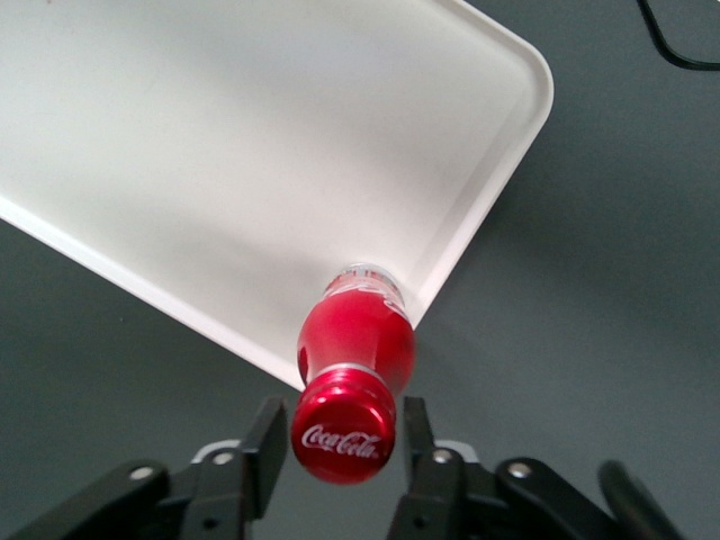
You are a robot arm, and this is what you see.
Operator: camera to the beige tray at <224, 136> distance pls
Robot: About 11.1 inches.
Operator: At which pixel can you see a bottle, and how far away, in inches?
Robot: <357, 339>, 6.2 inches
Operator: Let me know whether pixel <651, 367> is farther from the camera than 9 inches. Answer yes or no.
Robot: Yes.
